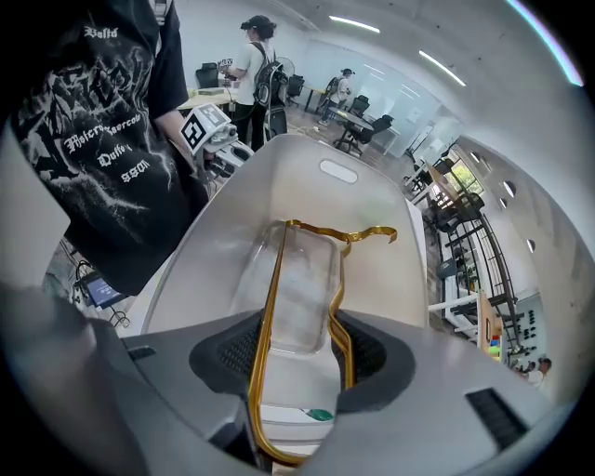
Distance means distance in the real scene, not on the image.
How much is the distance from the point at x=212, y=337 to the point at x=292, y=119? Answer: 4.46 meters
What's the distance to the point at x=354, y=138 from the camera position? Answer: 2.67 meters
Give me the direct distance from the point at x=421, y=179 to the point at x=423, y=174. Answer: 0.16 meters
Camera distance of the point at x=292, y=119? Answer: 3.09 meters
